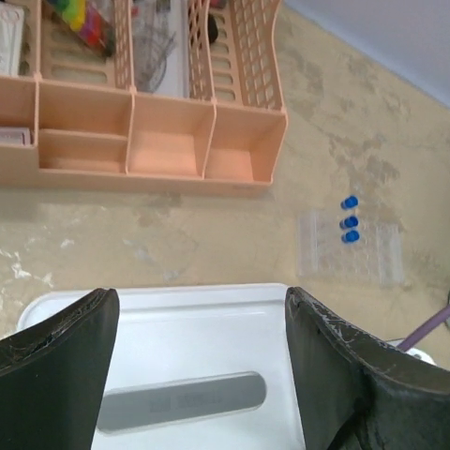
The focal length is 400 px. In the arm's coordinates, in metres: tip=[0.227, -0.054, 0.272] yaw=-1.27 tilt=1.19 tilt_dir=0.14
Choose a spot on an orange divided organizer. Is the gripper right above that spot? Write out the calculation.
Orange divided organizer: at (123, 140)
Spot straight below the gripper: (107, 338)
Offset right in the picture ≈ -0.008 m (measured in the arm's xy plane; from this camera angle, the point appears right of the landing spot)
Offset up in the picture ≈ 0.179 m
Picture right, in the arm's axes = (cos(yaw), sin(yaw)) = (cos(-1.27), sin(-1.27)) = (0.296, -0.955)
Picture up, in the arm's axes = (-sin(yaw), cos(yaw)) = (0.955, 0.296)
Move = offset right × picture right + offset up × picture up = -0.008 × (0.296, -0.955) + 0.179 × (0.955, 0.296) = (0.169, 0.061) m
Goal = tip + move = (0.227, -0.054) + (0.169, 0.061) = (0.396, 0.007) m
Distance to move = √(0.169² + 0.061²) = 0.180 m
Lined up (within 0.02 m)? 0.180 ≥ 0.02, so no
